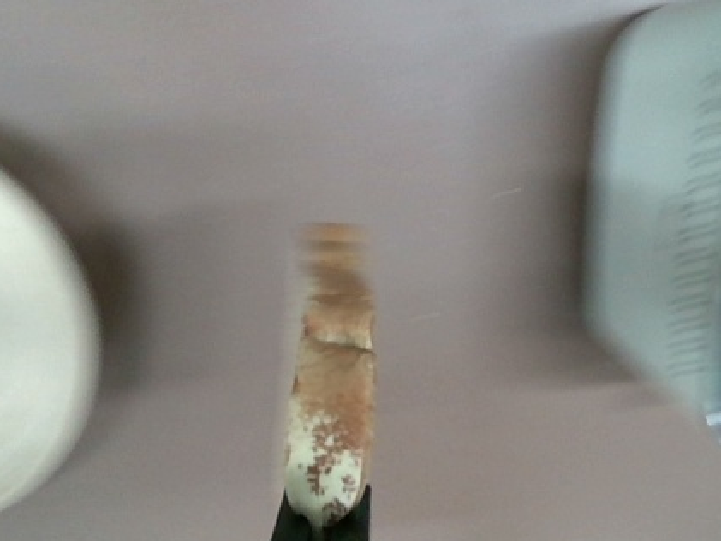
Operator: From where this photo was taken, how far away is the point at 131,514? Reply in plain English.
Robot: The distance from the camera to the point at 131,514 is 21.1 in.
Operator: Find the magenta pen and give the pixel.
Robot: I can't spot any magenta pen.
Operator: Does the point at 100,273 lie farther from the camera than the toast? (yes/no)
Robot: yes
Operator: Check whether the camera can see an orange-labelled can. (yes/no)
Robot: no
